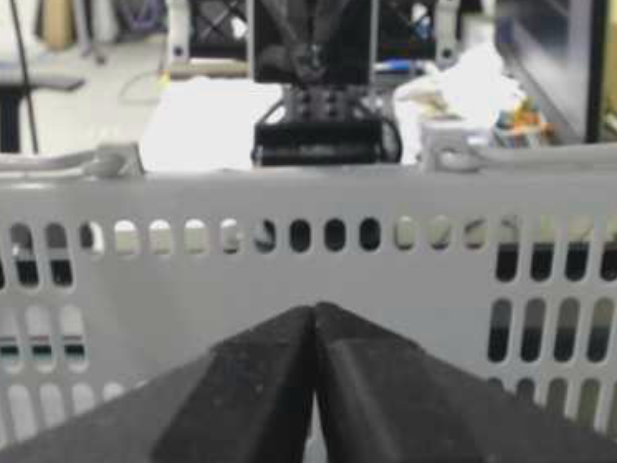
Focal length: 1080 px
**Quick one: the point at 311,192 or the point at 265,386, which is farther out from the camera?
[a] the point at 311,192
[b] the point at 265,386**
a

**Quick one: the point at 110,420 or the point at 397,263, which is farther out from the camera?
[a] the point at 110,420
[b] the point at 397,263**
b

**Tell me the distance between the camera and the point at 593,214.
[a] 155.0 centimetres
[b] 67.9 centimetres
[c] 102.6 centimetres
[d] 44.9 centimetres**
d

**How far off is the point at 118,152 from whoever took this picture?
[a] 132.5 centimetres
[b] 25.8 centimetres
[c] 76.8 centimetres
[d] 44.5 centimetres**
d

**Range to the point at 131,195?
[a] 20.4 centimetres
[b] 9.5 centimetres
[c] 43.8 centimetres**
c

